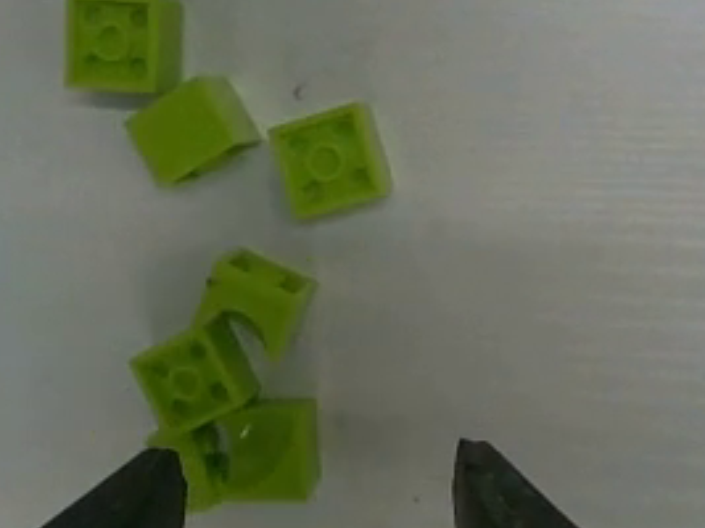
If this photo were flipped upside down, would the green brick seen at 334,165 appear above the small yellow-green lego cube seen at 122,33?
Answer: yes
Which direction should the small yellow-green lego cube seen at 122,33 be nudged, right or left, to bring it sideways toward the green brick seen at 334,165 in the picture?
Answer: right
If you packed items into a bag while scanning the picture left to right, would the green brick seen at 334,165 go in after the small yellow-green lego cube seen at 122,33?
Answer: yes
If a banner gradually covered the image from the bottom up, which of the small yellow-green lego cube seen at 122,33 or the green brick seen at 334,165 would be hidden first?
Answer: the green brick
